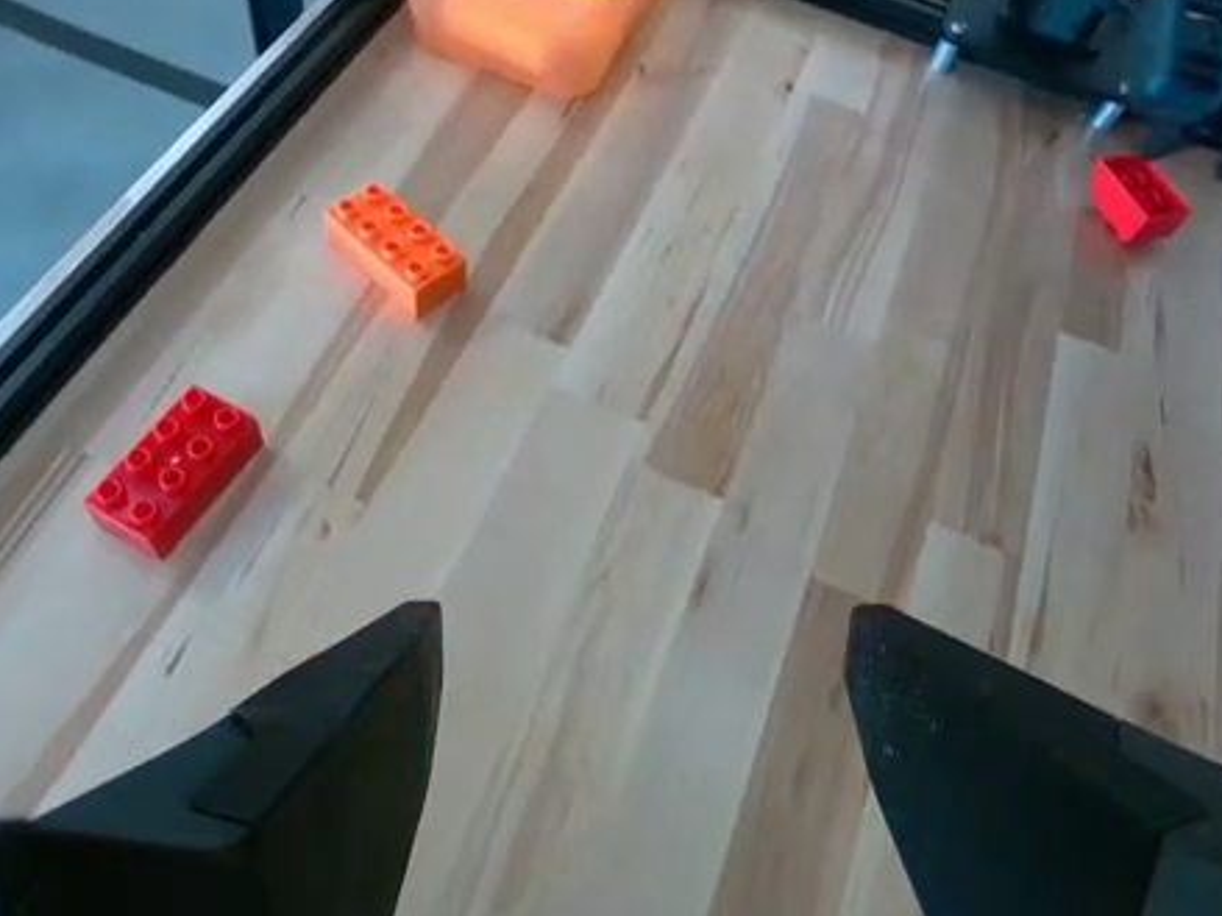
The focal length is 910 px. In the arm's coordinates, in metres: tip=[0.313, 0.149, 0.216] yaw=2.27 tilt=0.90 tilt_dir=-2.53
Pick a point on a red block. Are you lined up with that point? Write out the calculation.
Red block: pixel (157, 494)
Spot straight below the gripper: (540, 894)
Offset right in the image ≈ -0.148 m
Offset up in the image ≈ 0.133 m
Image right, in the arm's axes = (cos(yaw), sin(yaw)) = (cos(2.27), sin(2.27)) = (-0.644, 0.765)
Image up, in the arm's axes = (-sin(yaw), cos(yaw)) = (-0.765, -0.644)
Move = offset right · image right + offset up · image up = -0.148 · (-0.644, 0.765) + 0.133 · (-0.765, -0.644) = (-0.006, -0.199) m
Goal = tip + move = (0.313, 0.149) + (-0.006, -0.199) = (0.307, -0.050) m
Length of the move = √((-0.006)² + (-0.199)²) = 0.199 m
Lined up (within 0.02 m)? 0.199 ≥ 0.02, so no
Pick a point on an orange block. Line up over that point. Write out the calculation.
Orange block: pixel (391, 243)
Spot straight below the gripper: (540, 894)
Offset right in the image ≈ -0.075 m
Offset up in the image ≈ 0.264 m
Image right, in the arm's axes = (cos(yaw), sin(yaw)) = (cos(2.27), sin(2.27)) = (-0.644, 0.765)
Image up, in the arm's axes = (-sin(yaw), cos(yaw)) = (-0.765, -0.644)
Move = offset right · image right + offset up · image up = -0.075 · (-0.644, 0.765) + 0.264 · (-0.765, -0.644) = (-0.154, -0.227) m
Goal = tip + move = (0.313, 0.149) + (-0.154, -0.227) = (0.159, -0.078) m
Length of the move = √((-0.154)² + (-0.227)²) = 0.274 m
Lined up before the move (within 0.02 m)? 0.274 ≥ 0.02, so no
